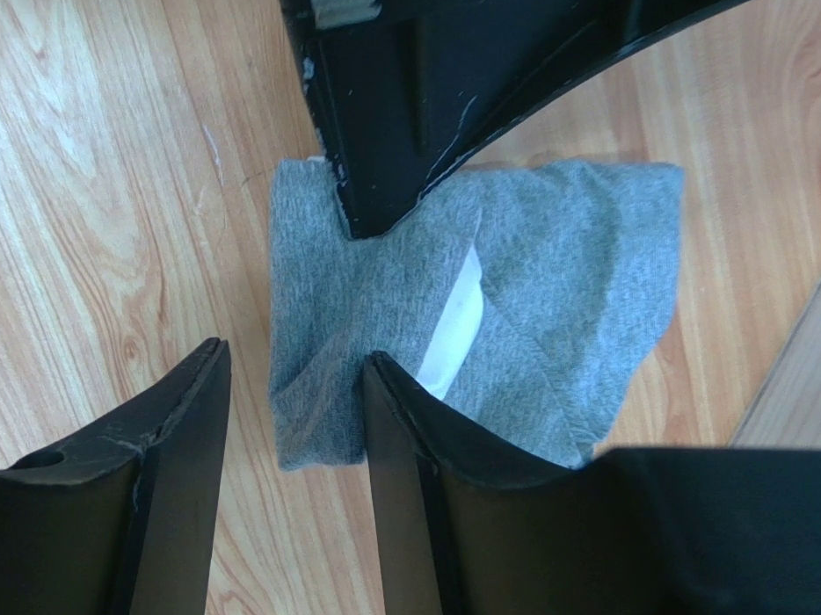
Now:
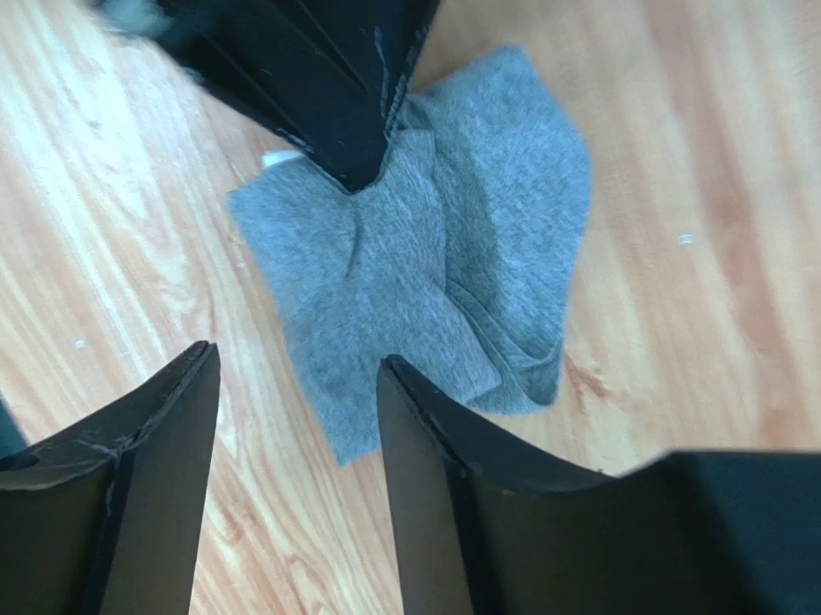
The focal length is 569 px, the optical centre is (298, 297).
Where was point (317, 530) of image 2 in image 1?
[261, 562]
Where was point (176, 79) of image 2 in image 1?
[151, 20]
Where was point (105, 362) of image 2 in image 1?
[17, 352]
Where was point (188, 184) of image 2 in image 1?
[150, 142]
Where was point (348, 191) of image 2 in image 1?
moved
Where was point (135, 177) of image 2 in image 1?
[85, 125]
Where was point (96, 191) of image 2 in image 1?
[31, 135]
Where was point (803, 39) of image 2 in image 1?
[699, 93]
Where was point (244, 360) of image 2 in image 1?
hidden
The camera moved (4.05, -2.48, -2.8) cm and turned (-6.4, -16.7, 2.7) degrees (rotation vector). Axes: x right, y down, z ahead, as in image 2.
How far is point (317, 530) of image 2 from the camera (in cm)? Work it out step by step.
Same point in image 1: (261, 562)
Lens distortion: small
With the camera's turn undone = (261, 562) rotated by (6.4, 16.7, -2.7) degrees = (438, 491)
Disparity in x = 438 - 317 = 121 px
Pixels from centre = 438 - 298 = 140 px
Depth = (focal length · move right - pixels from centre · move ahead) / disparity = (569 · 4.05 - 140 · (-2.8)) / 121 = (2304.45 - (-392)) / 121 = 2696.45 / 121 = 22.3 cm
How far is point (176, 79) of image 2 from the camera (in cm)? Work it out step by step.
Same point in image 1: (151, 20)
Lens distortion: small
With the camera's turn undone = (151, 20) rotated by (6.4, 16.7, -2.7) degrees = (302, -48)
Disparity in y = -48 - 79 = -127 px
Pixels from centre = -48 - 297 = -345 px
Depth = (focal length · move down - pixels from centre · move ahead) / disparity = (569 · (-2.48) - (-345) · (-2.8)) / (-127) = (-1411.12 - 966) / (-127) = -2377.12 / (-127) = 18.7 cm
